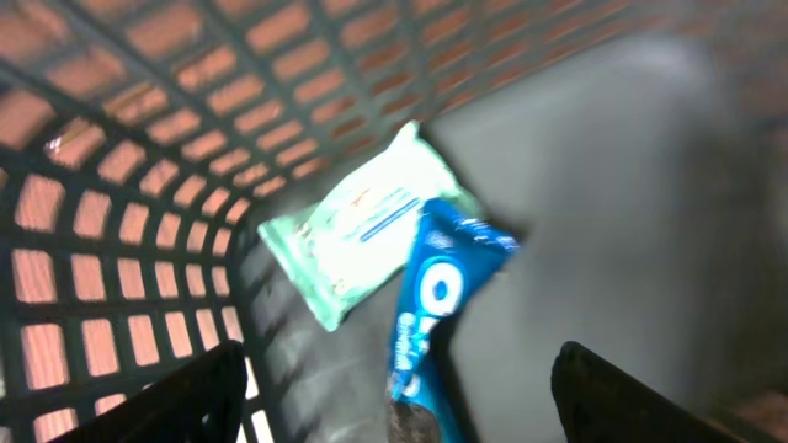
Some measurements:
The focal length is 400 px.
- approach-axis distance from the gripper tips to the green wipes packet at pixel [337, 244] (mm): 157
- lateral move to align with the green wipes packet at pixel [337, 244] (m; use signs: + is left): 0.038
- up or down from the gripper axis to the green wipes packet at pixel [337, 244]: down
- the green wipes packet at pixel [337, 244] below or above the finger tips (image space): above
